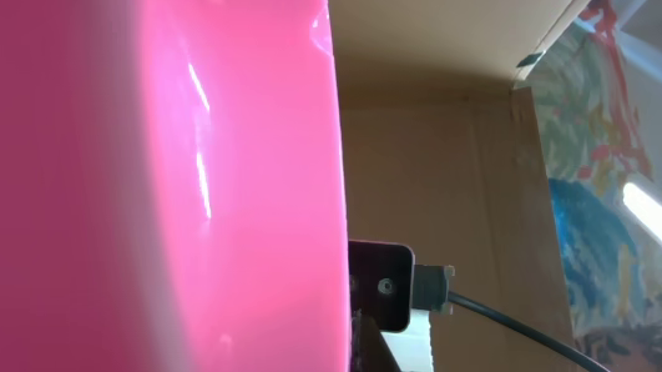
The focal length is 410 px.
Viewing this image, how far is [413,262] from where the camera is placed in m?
0.187

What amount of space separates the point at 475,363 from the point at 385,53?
63.0cm

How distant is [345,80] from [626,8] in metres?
2.570

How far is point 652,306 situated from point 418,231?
7.328ft

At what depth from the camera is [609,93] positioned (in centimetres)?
242.0

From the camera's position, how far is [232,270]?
2.65 inches

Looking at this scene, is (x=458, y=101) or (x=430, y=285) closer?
(x=430, y=285)

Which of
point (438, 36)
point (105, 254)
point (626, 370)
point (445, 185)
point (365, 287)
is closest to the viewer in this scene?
point (105, 254)

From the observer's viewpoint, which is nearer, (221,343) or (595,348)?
(221,343)

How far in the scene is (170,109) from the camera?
0.209 feet

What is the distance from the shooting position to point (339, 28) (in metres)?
0.655

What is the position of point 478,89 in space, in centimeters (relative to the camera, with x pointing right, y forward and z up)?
(32.9, 89.0, 21.6)

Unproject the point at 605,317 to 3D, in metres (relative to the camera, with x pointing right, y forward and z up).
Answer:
(1.594, 2.246, -0.765)

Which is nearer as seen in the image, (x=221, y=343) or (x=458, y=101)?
(x=221, y=343)

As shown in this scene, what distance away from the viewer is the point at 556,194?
7.839 feet

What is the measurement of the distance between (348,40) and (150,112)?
0.674 metres

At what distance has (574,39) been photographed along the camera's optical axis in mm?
2482

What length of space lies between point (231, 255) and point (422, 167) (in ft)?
2.749

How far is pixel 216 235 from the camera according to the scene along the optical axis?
67 mm

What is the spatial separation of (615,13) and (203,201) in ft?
10.635

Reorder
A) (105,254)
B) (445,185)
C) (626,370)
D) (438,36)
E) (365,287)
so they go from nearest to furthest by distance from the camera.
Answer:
(105,254)
(365,287)
(438,36)
(445,185)
(626,370)

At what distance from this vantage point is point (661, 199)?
2269 mm

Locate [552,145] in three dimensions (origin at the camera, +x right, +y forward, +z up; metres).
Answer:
(1.354, 2.397, 0.247)
